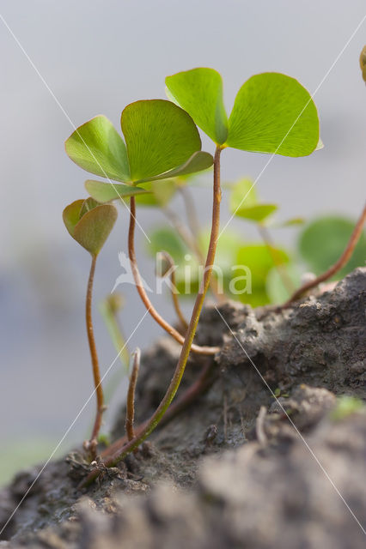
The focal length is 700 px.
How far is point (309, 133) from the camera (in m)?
0.119
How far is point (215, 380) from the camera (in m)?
0.152
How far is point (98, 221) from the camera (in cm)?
12.4
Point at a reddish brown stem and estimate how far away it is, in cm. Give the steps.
Location: (188, 334)
Opposite edges: (85, 484), (219, 147)
Span in pixels = sqrt((219 - 85)^2 + (484 - 147)^2) = 363 px
Real span: about 6.2 cm
Depth = focal length * real span / span in pixels = 700 * 6.2 / 363 = 12.0 cm
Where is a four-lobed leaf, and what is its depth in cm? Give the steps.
Location: (252, 112)
Opposite edges: (167, 88), (317, 131)
Span in pixels = sqrt((317 - 167)^2 + (131 - 88)^2) = 156 px
Real span: about 2.7 cm
Depth = focal length * real span / span in pixels = 700 * 2.7 / 156 = 12.1 cm
